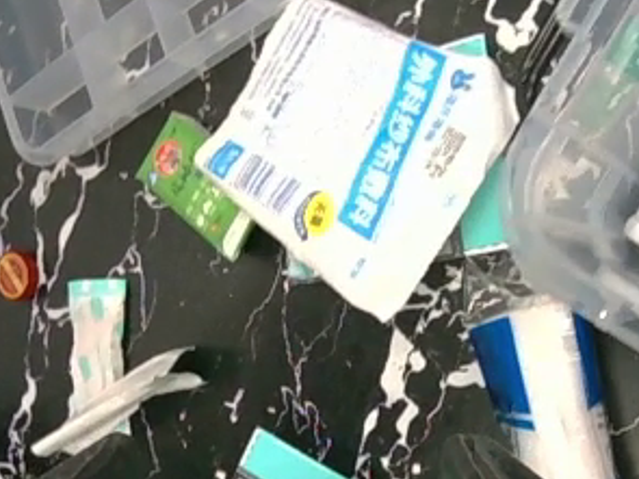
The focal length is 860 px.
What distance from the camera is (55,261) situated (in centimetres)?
44.1

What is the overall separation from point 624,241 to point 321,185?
0.364 ft

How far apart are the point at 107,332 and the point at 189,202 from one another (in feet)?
0.279

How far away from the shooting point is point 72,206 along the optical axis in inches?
17.15

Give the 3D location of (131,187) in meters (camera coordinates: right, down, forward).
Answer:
(-0.090, -0.024, 0.417)

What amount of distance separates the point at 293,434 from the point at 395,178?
124mm

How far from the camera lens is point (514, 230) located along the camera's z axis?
0.195 m

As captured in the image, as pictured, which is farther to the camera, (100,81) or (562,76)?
(100,81)

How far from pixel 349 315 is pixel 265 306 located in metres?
0.042

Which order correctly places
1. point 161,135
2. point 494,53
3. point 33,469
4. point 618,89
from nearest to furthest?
point 618,89, point 494,53, point 161,135, point 33,469

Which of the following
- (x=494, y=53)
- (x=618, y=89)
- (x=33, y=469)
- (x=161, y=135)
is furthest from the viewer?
(x=33, y=469)

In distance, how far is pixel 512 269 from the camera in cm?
31.2

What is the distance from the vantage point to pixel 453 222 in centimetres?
29.8

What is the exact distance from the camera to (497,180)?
31.7 centimetres

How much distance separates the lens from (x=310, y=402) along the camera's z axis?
14.16 inches

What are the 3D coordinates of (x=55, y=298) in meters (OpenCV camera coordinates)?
(-0.136, 0.030, 0.440)

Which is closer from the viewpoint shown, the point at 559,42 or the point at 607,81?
the point at 607,81

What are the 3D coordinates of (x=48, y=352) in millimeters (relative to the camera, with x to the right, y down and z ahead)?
(-141, 59, 441)

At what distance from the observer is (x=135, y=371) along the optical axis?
0.398m

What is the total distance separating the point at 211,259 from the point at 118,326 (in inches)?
2.42

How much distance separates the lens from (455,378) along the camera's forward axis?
0.327 meters

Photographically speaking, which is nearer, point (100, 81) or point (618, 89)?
point (618, 89)

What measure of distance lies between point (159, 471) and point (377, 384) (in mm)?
127
